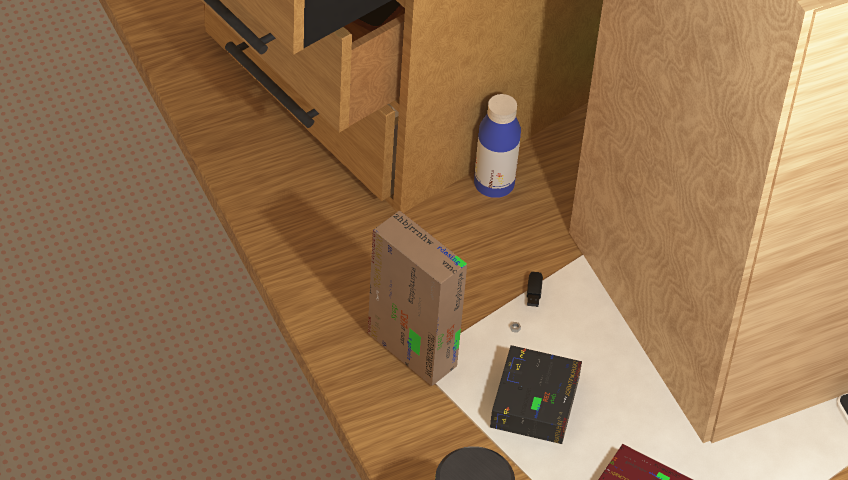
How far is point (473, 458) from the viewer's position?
229.2 centimetres

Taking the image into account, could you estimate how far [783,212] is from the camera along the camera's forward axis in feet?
7.17

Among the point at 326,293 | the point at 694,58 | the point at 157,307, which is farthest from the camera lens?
the point at 157,307

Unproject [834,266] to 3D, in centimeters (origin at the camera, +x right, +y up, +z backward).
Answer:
(38.0, -2.5, -229.4)

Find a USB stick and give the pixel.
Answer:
[534, 288]

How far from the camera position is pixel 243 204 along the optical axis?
2617 mm

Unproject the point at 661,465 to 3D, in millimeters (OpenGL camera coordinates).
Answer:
(229, -218, -2392)

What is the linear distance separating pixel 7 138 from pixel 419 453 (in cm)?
158.4

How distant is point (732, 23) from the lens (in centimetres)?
210.7

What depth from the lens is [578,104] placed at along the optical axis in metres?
2.72

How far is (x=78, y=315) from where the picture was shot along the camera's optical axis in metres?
3.62

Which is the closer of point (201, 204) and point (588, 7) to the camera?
point (588, 7)

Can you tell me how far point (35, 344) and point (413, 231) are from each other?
1325 mm

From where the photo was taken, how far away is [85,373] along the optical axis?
3552 mm

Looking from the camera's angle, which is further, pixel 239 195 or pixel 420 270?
pixel 239 195

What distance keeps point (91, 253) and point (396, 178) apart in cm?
120.6

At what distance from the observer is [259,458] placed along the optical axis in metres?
3.47

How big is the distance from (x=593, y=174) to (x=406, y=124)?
19.6 cm
